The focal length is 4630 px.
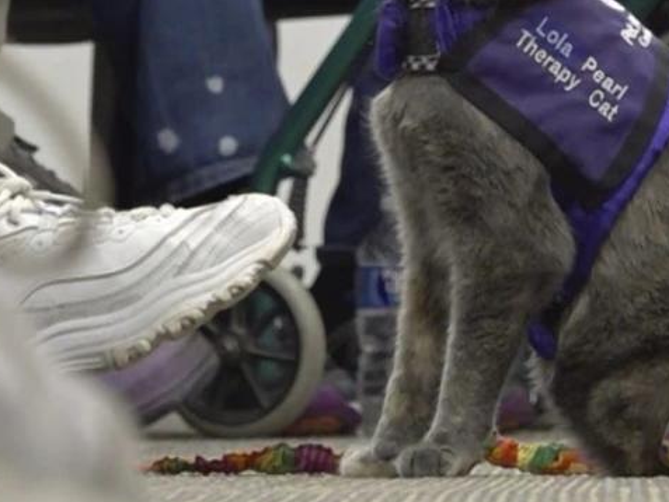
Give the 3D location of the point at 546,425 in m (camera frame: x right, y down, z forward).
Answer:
(0.24, 0.20, 5.35)

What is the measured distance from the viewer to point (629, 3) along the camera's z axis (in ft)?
16.4

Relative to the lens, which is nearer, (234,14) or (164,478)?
(164,478)

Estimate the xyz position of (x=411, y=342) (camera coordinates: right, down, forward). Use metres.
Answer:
(0.06, 0.08, 3.80)

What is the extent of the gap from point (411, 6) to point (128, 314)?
0.36 m

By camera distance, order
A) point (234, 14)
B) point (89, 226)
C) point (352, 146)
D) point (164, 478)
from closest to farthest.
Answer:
point (89, 226) < point (164, 478) < point (234, 14) < point (352, 146)

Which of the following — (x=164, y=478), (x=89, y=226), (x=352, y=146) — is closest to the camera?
(x=89, y=226)

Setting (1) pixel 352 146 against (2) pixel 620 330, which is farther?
(1) pixel 352 146

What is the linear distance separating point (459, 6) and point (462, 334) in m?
0.28

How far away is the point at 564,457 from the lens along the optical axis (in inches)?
145

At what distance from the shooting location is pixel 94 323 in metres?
3.58

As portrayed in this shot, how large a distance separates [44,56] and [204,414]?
2990 mm

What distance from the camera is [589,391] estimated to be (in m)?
3.62

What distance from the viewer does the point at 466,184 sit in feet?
11.8

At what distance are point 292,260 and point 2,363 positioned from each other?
17.3ft

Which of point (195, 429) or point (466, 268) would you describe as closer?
point (466, 268)

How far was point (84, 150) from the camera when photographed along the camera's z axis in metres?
1.48

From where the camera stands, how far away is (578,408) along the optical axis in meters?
3.65

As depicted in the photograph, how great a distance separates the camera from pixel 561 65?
3527 millimetres

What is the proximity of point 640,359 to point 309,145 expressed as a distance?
1533 millimetres

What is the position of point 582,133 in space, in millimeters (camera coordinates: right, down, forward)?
(190, -89, 3534)

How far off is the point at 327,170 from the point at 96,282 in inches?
151

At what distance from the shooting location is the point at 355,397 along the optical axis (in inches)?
203
